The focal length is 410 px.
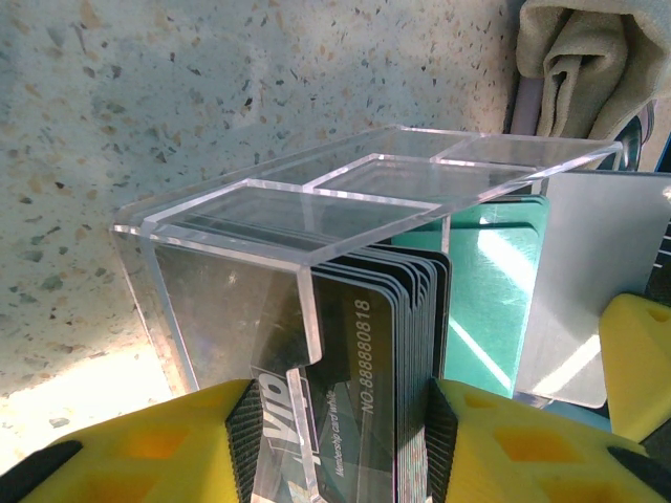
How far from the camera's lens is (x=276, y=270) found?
0.241 feet

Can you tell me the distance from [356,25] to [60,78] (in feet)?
0.26

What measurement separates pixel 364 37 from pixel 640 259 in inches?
4.05

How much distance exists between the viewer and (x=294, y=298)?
73 mm

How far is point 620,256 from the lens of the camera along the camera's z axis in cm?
11.8

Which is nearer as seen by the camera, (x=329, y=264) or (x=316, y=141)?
(x=329, y=264)

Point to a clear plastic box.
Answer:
(231, 284)

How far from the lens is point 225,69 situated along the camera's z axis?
95mm

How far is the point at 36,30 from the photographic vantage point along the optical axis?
7.1 centimetres

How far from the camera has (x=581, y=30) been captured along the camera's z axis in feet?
0.49

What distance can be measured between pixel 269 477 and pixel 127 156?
8.4cm

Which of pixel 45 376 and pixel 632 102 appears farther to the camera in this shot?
pixel 632 102

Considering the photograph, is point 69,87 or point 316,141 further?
point 316,141

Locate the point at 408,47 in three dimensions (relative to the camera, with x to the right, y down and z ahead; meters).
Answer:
(0.024, -0.067, 0.133)

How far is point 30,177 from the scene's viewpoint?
7.6 cm

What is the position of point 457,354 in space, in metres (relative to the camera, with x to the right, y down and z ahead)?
(0.035, 0.030, 0.118)

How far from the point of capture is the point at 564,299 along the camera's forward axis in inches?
5.08

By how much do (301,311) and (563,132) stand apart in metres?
0.16
